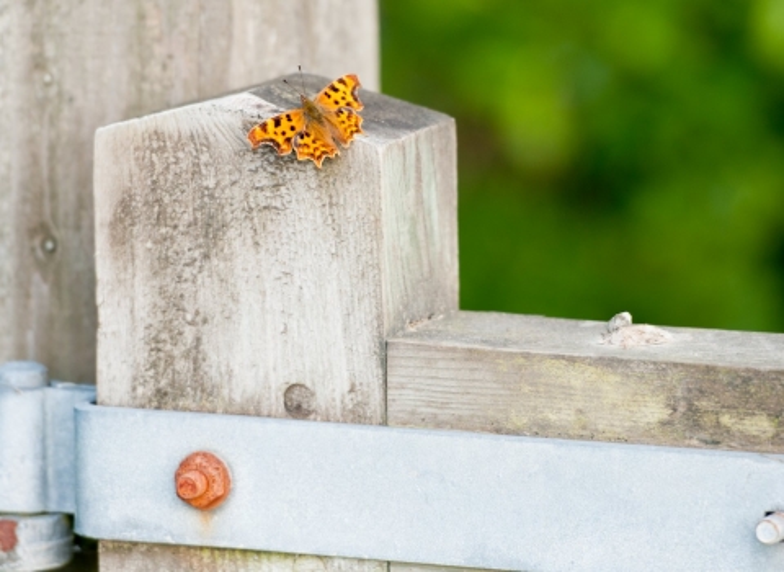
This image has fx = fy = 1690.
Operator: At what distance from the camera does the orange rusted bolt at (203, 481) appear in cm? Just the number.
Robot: 65.1
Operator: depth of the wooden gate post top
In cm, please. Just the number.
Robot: 65.5
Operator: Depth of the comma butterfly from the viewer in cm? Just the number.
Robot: 63.2
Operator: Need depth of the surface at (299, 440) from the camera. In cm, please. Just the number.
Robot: 65.1
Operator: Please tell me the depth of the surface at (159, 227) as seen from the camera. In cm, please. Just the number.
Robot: 67.2
